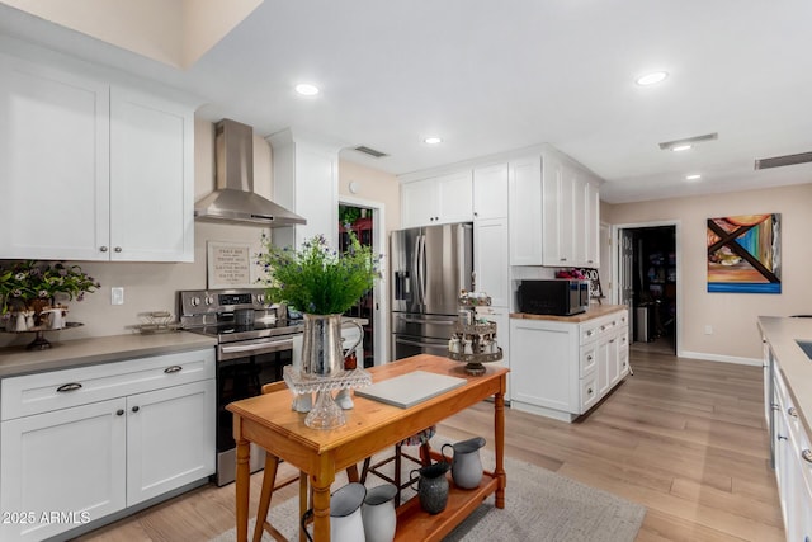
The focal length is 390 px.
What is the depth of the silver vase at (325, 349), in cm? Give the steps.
Endpoints: (322, 315), (322, 376)
Real span ≈ 21.8 cm
Span in pixels = 376 - 315 = 61 px
Depth = focal length × real span / span in pixels = 390 × 21.8 / 61 = 139.4 cm
